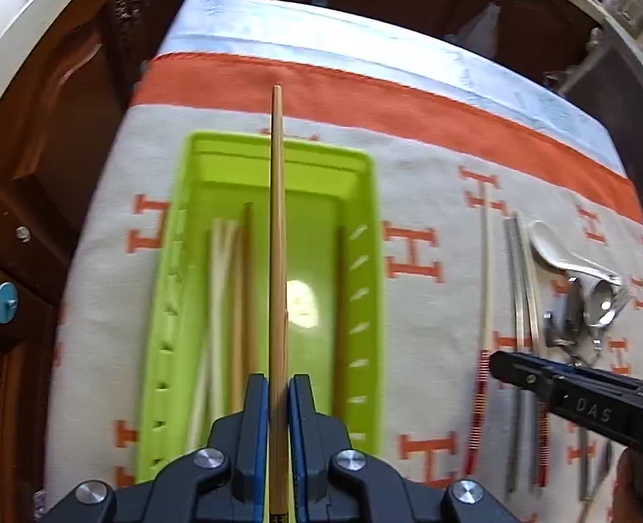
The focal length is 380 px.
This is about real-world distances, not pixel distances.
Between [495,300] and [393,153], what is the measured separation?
0.470 feet

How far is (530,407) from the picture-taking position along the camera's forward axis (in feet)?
0.819

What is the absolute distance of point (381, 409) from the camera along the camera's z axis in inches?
6.88

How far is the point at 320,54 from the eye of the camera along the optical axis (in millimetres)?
337

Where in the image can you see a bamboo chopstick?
(277,245)

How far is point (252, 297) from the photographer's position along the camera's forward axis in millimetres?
225

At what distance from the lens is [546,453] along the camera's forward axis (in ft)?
0.782

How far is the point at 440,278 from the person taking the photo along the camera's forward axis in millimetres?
268

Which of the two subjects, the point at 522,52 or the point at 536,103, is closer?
the point at 536,103

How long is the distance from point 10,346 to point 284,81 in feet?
1.156

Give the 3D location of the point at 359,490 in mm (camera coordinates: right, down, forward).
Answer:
(10, 49, 71)

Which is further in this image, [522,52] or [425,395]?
[522,52]

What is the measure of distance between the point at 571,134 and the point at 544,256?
27.1 cm

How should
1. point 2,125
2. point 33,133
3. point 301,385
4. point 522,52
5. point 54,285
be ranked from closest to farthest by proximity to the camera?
point 301,385, point 2,125, point 33,133, point 54,285, point 522,52

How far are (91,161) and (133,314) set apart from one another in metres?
0.318

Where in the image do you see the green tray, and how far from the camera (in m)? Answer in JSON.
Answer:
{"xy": [365, 257], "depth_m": 0.222}

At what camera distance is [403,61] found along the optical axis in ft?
1.212

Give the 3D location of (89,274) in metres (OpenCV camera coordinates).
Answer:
(-0.146, 0.006, 0.206)

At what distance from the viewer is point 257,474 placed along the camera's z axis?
0.074 m
